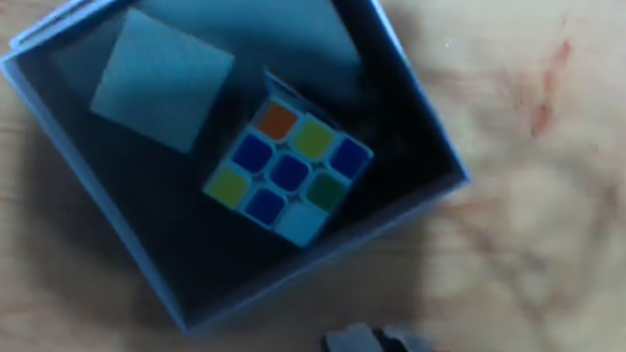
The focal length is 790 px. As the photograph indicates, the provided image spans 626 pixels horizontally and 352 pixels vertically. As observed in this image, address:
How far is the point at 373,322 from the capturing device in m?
0.46

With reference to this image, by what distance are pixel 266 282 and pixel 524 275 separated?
6.74 inches

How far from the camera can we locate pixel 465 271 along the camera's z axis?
1.497 ft

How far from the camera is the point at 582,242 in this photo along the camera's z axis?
0.46 metres

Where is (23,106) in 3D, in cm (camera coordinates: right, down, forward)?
(-14.6, -3.5, 39.1)

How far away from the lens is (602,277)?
470 mm

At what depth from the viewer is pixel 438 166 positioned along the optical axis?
0.38m

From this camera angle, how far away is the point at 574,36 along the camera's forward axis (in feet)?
1.40

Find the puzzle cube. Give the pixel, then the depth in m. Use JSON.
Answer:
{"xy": [285, 169], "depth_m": 0.352}

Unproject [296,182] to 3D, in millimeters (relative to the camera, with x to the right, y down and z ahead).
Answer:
(-7, 3, 354)

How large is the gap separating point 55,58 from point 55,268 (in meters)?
0.12

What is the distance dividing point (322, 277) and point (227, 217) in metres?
0.07

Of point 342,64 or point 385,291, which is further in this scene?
point 385,291

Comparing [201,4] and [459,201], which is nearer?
[201,4]

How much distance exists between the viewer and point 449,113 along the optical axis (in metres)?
0.43

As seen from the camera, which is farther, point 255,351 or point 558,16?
point 255,351

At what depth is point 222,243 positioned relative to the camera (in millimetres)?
422

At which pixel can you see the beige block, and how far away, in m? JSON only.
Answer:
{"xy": [164, 78], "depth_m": 0.340}

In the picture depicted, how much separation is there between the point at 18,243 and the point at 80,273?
3.6cm
